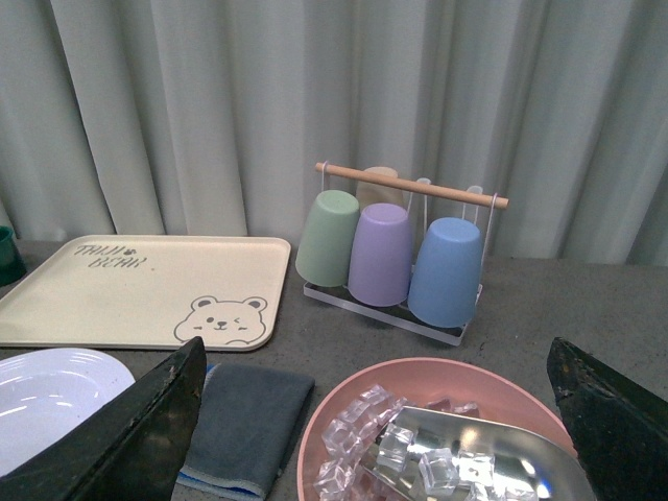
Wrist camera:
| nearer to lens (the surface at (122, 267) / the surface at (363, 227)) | The surface at (363, 227) |
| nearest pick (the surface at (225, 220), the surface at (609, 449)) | The surface at (609, 449) |
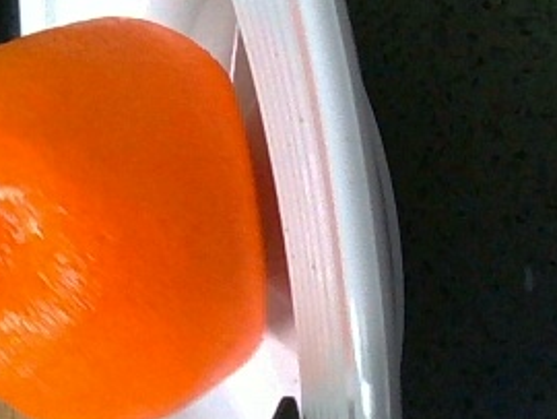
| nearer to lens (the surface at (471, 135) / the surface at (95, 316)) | The surface at (95, 316) |
